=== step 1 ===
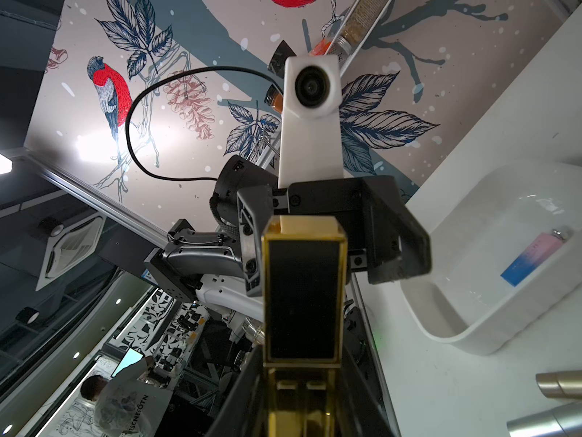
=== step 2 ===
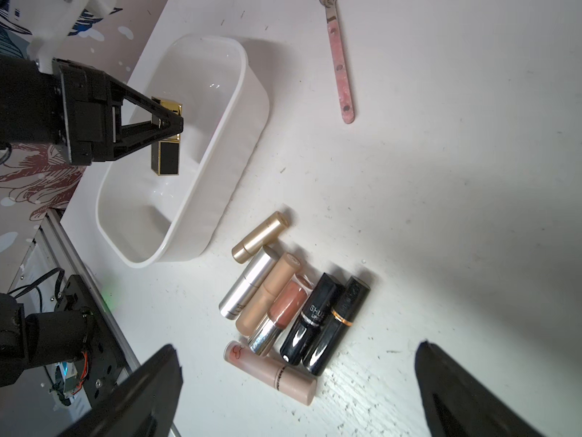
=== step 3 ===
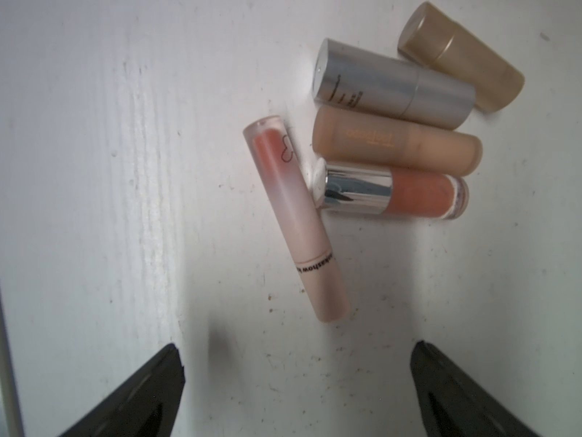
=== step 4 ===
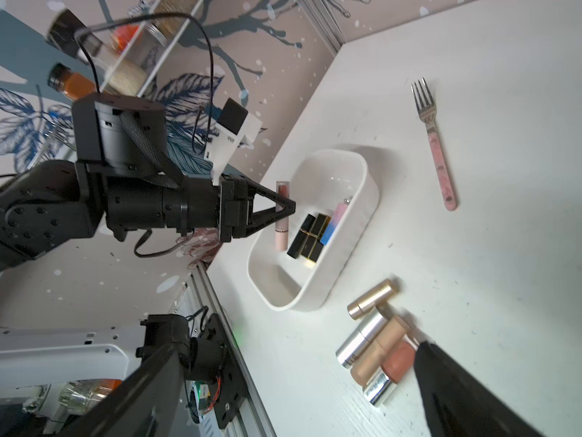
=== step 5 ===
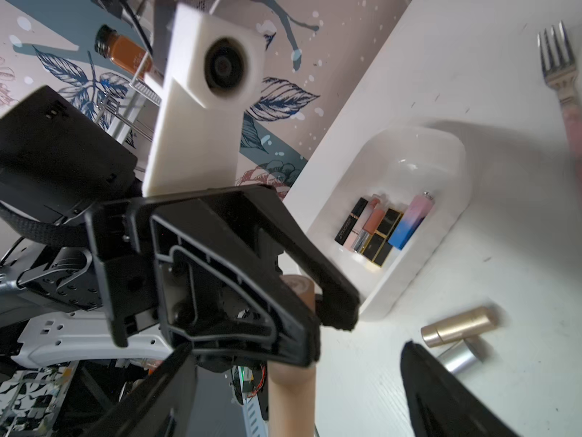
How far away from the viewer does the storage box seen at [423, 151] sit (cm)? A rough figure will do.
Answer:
Approximately 33 centimeters.
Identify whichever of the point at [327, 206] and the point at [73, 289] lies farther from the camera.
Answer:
The point at [327, 206].
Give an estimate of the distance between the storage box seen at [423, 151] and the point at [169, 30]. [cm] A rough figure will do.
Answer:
Approximately 32 centimeters.
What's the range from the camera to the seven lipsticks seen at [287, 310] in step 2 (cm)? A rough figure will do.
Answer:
Approximately 22 centimeters.
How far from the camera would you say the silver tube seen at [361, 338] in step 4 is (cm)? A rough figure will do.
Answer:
Approximately 29 centimeters.
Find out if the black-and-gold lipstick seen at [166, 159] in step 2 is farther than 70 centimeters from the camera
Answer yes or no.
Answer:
No.
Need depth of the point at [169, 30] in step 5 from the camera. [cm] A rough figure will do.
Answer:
Approximately 10 centimeters.
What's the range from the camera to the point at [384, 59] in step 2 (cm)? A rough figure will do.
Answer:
Approximately 24 centimeters.
